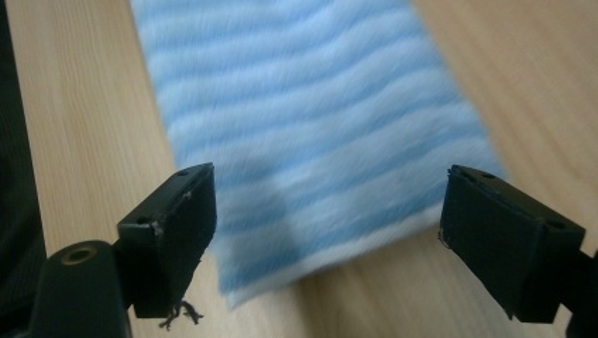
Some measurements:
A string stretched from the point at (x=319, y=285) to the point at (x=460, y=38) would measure 6.3 in.
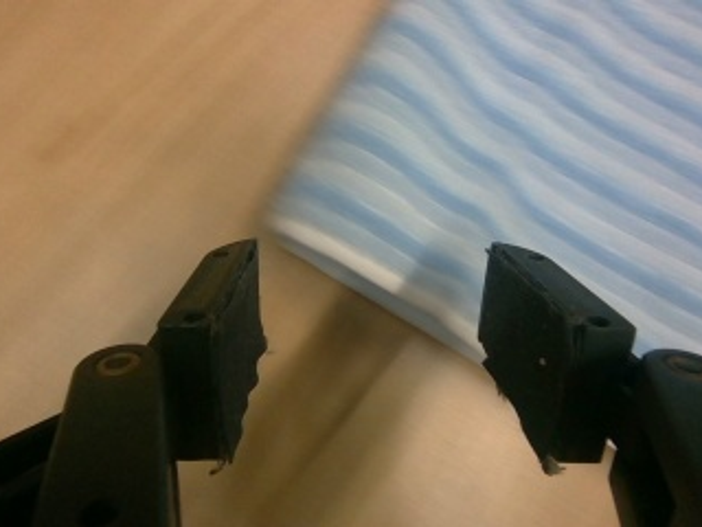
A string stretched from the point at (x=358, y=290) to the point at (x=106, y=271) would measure 3.1 in.
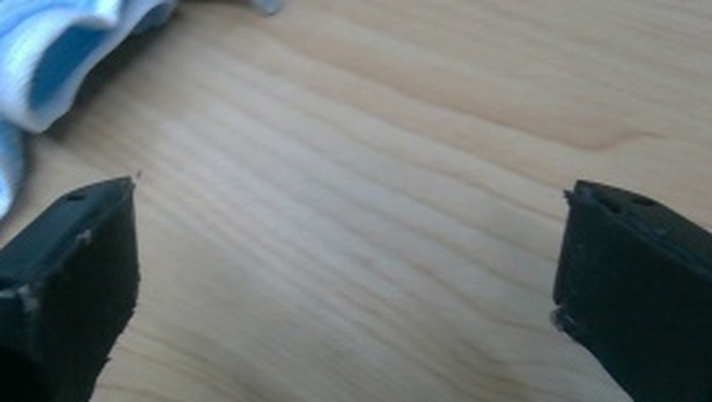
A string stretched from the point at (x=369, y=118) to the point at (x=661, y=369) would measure 4.0 in.
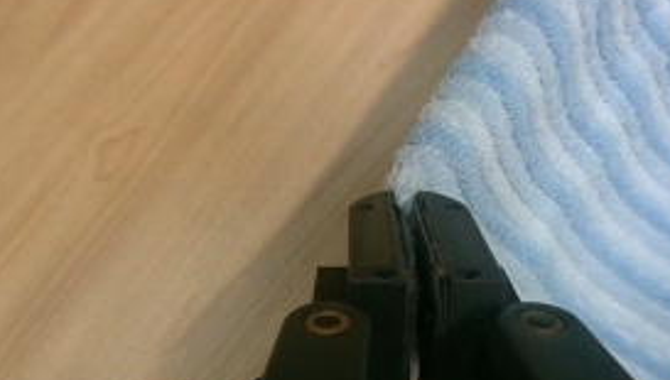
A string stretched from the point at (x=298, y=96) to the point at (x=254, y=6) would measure 1.6 in.
